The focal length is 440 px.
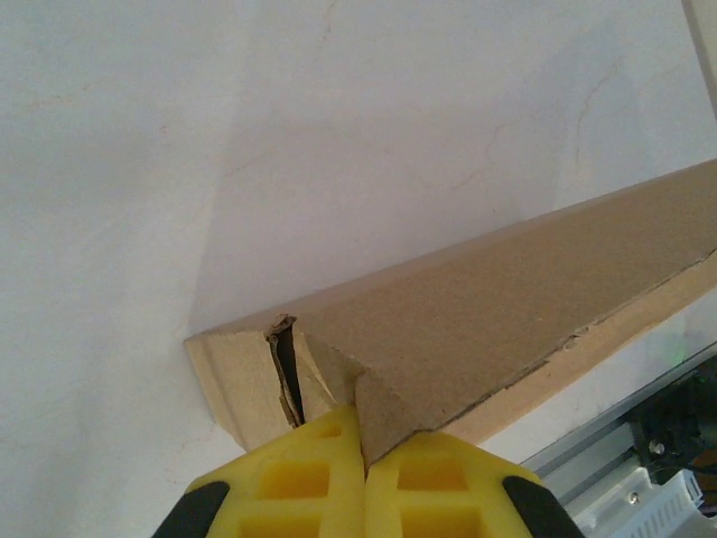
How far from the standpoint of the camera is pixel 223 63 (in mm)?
276

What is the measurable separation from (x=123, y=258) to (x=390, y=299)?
18.0 centimetres

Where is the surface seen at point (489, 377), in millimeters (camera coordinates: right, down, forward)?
(23, 19, 76)

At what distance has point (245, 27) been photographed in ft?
0.941

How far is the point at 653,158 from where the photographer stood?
0.491 metres

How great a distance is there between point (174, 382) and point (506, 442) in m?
0.243

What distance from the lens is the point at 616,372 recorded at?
0.403 metres

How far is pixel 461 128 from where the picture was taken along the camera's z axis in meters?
0.361

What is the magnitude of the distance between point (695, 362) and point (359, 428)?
1.735 feet

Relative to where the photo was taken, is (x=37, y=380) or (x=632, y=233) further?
(x=37, y=380)

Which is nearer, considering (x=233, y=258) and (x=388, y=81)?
(x=233, y=258)

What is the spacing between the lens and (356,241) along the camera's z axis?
29.9 cm

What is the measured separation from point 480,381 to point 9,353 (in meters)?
0.226

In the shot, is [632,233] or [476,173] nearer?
[632,233]

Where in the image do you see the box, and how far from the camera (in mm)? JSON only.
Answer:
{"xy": [504, 314], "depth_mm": 96}

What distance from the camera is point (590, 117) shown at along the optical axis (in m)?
0.448

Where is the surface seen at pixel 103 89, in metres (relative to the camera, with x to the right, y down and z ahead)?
(-0.141, -0.099, 0.241)

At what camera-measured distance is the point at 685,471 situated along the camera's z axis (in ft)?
1.375
